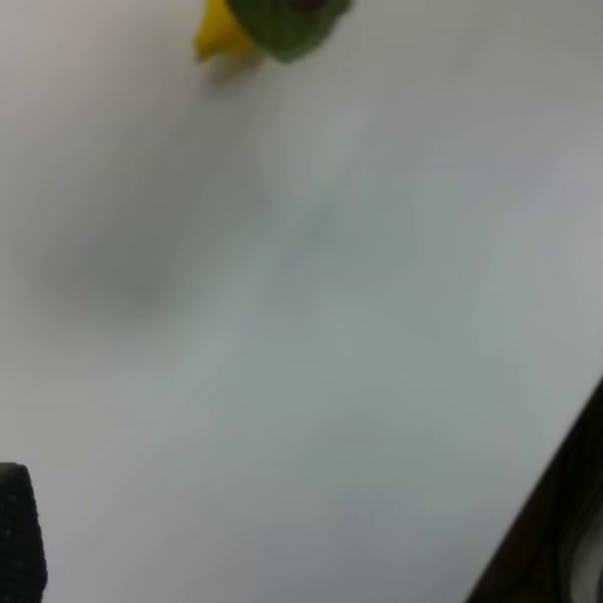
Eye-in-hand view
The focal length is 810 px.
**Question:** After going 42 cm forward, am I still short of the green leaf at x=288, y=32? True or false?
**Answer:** false

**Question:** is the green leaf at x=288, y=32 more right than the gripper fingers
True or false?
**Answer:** false

